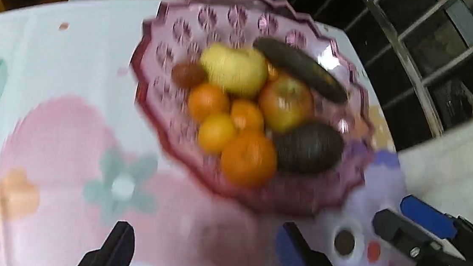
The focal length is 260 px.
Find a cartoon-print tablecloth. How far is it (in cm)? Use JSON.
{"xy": [55, 178], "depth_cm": 22.1}
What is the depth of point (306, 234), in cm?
27.5
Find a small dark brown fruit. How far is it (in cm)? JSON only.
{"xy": [188, 74], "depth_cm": 23.8}
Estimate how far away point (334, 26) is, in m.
0.59
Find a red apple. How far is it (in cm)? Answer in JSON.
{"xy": [286, 104], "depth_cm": 25.0}
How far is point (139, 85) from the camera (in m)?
0.20
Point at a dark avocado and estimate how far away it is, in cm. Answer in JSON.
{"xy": [308, 146], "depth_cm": 22.2}
